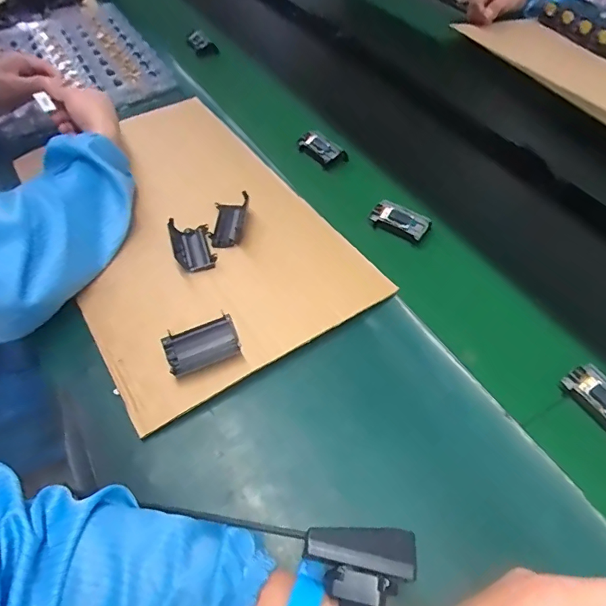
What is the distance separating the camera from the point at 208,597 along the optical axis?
0.265m

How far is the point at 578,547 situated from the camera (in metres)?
0.351

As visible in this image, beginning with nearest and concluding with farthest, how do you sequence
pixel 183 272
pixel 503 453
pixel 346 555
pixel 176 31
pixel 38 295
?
pixel 346 555, pixel 503 453, pixel 38 295, pixel 183 272, pixel 176 31

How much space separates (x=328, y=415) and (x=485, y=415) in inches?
5.55

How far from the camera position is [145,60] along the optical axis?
0.878m

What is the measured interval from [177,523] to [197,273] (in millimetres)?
287

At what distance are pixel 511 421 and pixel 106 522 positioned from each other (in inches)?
13.22

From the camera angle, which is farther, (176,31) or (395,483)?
(176,31)

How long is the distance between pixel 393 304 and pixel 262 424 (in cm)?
18.7

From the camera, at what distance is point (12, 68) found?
0.651 meters

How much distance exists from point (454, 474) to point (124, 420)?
1.002 feet

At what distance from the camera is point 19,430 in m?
0.682

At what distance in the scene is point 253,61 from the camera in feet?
3.606

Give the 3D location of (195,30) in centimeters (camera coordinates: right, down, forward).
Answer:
(-21.9, -55.4, 94.4)

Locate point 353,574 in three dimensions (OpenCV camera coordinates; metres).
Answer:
(0.030, 0.163, 0.271)

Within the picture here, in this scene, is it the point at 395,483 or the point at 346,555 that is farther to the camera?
the point at 395,483

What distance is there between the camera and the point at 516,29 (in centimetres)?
108.6

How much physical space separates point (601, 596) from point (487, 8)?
106.8 centimetres

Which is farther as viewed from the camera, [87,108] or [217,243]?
[87,108]

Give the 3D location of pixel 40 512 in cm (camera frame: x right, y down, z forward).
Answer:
(-17.6, 14.1, 30.3)

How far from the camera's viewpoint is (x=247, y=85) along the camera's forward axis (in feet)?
3.662

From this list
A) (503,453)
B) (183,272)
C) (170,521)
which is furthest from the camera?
(183,272)

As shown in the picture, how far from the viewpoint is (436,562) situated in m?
0.370
